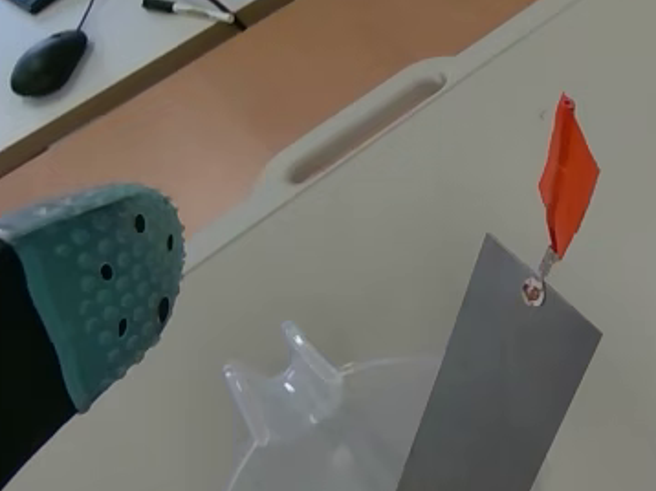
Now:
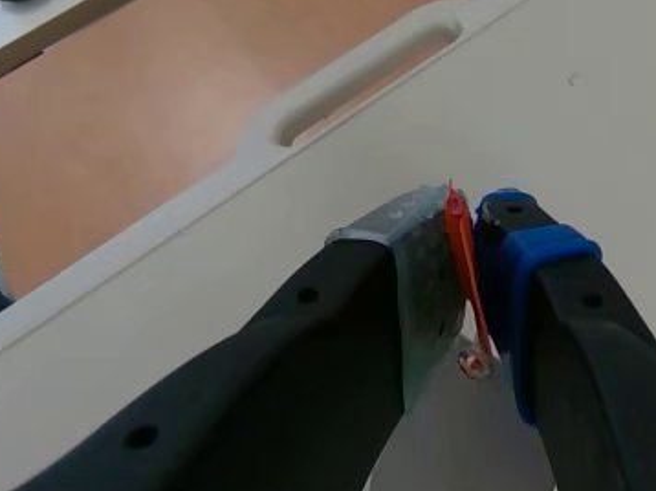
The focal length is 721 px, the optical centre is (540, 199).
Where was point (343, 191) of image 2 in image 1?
[348, 218]
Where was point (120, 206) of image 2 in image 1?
hidden
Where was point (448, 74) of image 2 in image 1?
[435, 117]
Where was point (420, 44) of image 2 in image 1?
[411, 96]
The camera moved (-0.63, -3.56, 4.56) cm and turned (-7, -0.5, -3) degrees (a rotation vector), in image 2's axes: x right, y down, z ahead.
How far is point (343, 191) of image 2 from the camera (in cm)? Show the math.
Same point in image 1: (348, 218)
Lens distortion: small
Without the rotation = (348, 218) rotated by (7, 0.5, 3) degrees = (355, 120)
Disparity in y = 120 - 191 = -71 px
Pixels from centre = 120 - 199 = -79 px
Depth = (focal length * move down - pixels from centre * move ahead) / disparity = (721 * (-3.56) - (-79) * 4.56) / (-71) = (-2566.76 - (-360.24)) / (-71) = -2206.52 / (-71) = 31.1 cm
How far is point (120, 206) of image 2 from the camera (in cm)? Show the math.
Same point in image 1: hidden, so can't triangulate
Depth by eye ≈ 60.3 cm
